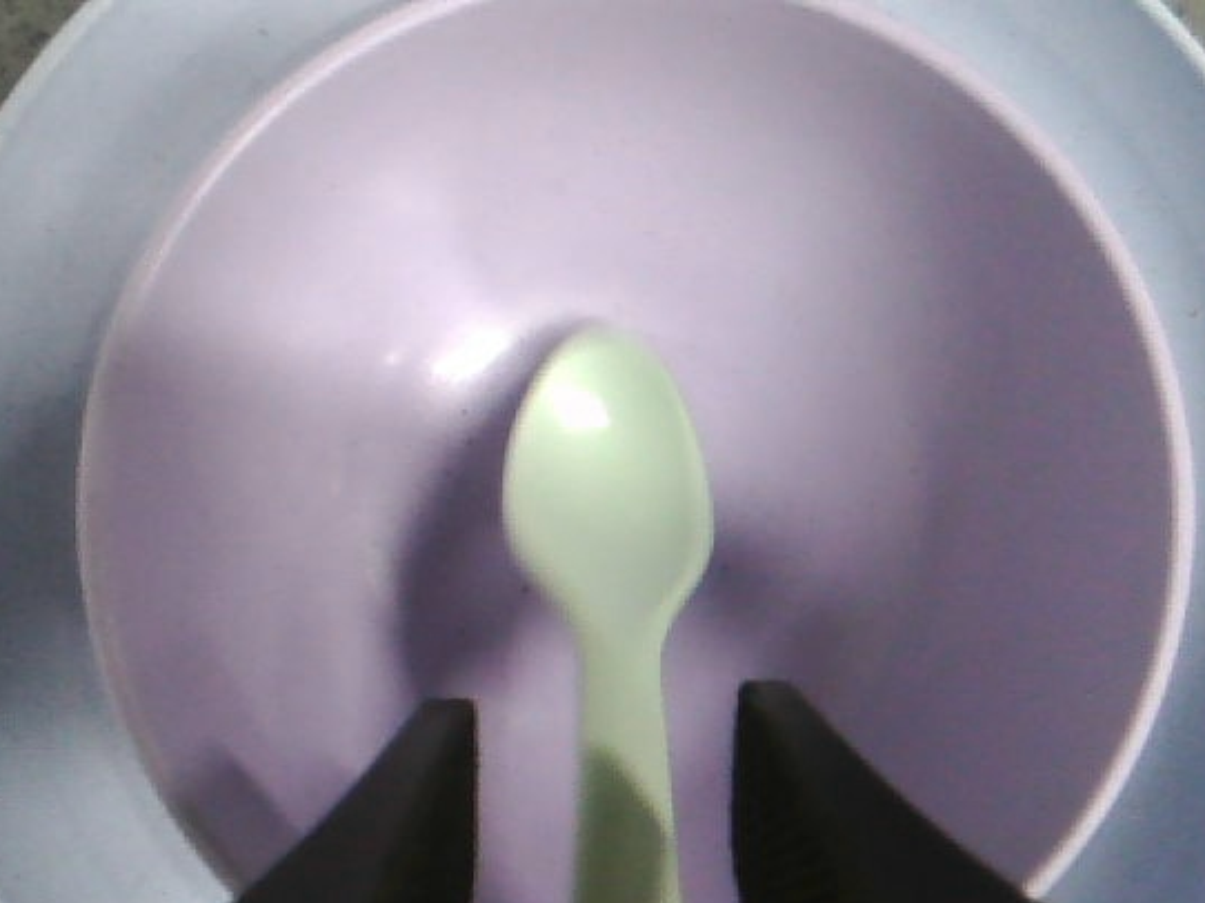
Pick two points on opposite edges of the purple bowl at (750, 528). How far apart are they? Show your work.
Actual size ≈ 13.9 cm
Opposite edges: (83, 528), (1188, 528)
Apparent size = 1188 - 83 = 1105 px
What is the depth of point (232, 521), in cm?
16.2
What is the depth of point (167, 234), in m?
0.14
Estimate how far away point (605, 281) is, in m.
0.18
